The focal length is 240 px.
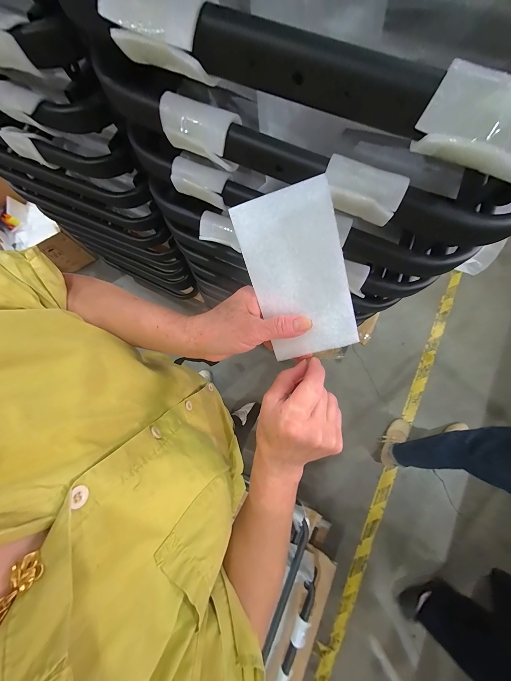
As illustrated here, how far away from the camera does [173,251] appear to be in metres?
0.791

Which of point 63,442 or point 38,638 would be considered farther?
point 63,442

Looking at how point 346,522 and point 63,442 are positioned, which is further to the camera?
point 346,522

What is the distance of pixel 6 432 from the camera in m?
0.141

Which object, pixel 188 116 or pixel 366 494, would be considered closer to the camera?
pixel 188 116

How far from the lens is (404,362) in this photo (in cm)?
127.1

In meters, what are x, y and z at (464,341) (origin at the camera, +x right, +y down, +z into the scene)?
(1.162, 0.008, 1.351)

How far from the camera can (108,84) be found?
0.272m

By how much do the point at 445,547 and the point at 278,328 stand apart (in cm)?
160.9

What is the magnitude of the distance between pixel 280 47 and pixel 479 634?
1.667m

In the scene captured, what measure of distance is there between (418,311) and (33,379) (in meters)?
1.593

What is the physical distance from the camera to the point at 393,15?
10.13 inches

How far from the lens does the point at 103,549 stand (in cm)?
14.6

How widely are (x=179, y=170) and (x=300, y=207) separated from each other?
0.251m

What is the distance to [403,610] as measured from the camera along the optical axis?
1.070m

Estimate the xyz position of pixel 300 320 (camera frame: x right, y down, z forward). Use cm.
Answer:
(4.1, -1.8, 21.7)

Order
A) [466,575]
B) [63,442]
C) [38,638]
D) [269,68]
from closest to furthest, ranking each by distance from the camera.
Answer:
1. [38,638]
2. [63,442]
3. [269,68]
4. [466,575]

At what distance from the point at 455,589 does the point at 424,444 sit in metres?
0.711

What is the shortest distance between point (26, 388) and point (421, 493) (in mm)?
1677

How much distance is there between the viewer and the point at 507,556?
3.757 feet

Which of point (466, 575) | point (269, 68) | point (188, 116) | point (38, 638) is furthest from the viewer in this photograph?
point (466, 575)

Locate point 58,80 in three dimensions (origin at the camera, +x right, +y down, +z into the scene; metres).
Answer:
(-0.284, -0.375, 0.351)

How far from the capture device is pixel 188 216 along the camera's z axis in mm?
429
